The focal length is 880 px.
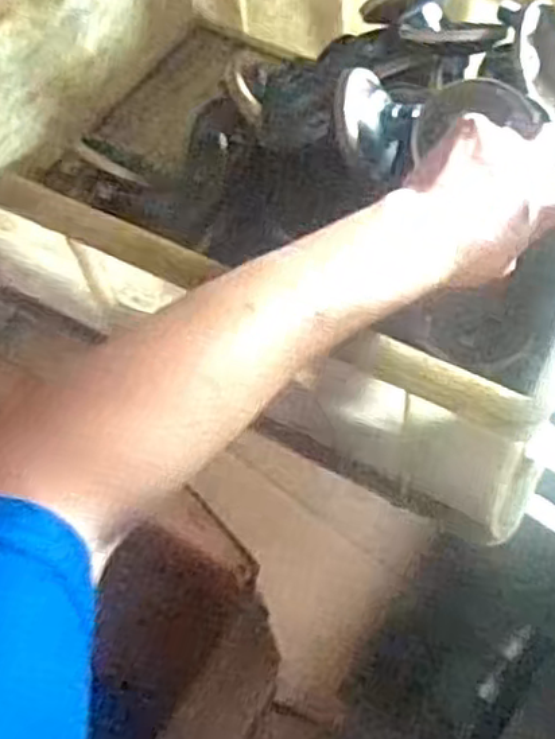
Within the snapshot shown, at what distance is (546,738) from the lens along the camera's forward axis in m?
0.661

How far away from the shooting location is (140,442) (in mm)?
324

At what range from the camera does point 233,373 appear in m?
0.351

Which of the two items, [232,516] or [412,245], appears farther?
[232,516]

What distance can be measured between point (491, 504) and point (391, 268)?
0.186 metres

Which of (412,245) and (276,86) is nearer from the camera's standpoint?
(412,245)

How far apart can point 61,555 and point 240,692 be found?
0.450 meters

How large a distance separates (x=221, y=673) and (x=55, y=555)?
1.296 ft

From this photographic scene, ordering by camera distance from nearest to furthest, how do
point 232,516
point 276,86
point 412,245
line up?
1. point 412,245
2. point 276,86
3. point 232,516

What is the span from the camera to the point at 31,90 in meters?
0.666

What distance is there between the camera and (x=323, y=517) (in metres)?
1.555

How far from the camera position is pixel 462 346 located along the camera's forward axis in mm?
532

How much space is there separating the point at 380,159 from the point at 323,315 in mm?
213

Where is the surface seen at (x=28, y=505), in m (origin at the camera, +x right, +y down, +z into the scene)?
(-0.075, 0.040, 0.293)

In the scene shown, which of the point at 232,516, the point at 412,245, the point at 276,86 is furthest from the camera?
the point at 232,516

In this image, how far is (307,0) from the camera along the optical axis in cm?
69.4

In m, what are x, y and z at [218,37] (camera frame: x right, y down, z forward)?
(-0.054, -0.305, 0.782)

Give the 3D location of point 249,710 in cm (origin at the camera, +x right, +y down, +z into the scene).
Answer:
(-1.7, 25.8, 74.1)

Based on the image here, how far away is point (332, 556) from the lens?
1569mm

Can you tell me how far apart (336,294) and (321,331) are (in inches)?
0.71

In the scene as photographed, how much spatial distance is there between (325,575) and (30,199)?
46.95 inches

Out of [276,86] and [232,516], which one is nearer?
[276,86]

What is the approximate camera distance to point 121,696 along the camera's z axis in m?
0.608
